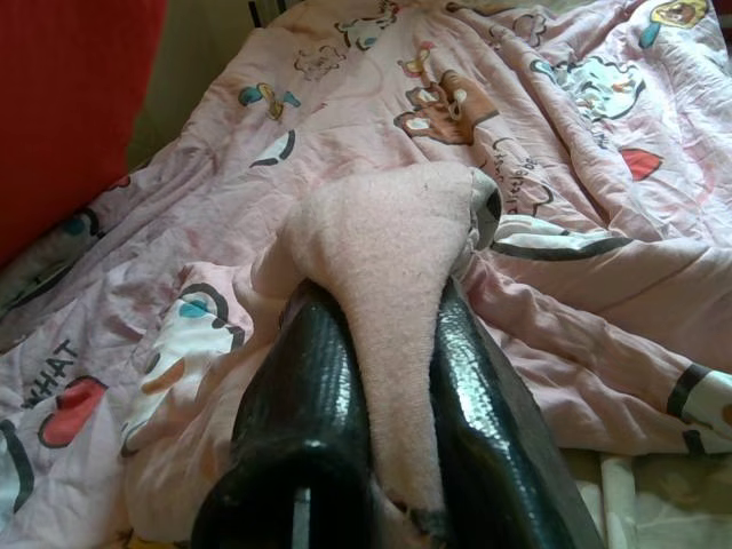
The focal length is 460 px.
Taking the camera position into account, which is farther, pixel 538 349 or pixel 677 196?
pixel 677 196

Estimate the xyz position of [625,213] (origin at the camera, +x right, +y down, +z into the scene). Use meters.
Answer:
(0.278, -0.059, 0.479)

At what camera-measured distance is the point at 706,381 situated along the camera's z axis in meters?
0.308

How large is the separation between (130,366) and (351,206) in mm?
416

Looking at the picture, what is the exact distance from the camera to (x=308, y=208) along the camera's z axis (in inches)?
3.10

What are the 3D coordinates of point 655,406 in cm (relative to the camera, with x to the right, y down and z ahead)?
(21.1, 9.9, 32.4)

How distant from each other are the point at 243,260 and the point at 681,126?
60.6 centimetres

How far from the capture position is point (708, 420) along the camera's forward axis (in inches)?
12.33

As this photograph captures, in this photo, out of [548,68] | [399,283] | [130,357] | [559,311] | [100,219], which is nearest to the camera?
[399,283]

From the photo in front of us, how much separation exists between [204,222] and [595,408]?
449 mm

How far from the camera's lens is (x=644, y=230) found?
1.518ft

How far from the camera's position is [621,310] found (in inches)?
13.98

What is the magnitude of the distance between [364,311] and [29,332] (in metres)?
0.577

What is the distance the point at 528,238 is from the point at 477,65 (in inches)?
22.08

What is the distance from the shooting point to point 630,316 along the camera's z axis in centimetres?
35.4

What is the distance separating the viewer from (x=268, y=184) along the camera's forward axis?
60.7 cm

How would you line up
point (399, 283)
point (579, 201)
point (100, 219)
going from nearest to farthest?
point (399, 283) → point (579, 201) → point (100, 219)

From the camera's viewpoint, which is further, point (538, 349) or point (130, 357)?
point (130, 357)

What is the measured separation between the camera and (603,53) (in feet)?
2.639

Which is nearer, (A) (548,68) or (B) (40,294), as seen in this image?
(B) (40,294)

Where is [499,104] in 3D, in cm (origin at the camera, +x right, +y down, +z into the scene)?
(21.3, -25.7, 70.7)

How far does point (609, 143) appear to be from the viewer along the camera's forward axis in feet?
1.990

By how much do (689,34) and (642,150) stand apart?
0.904 ft
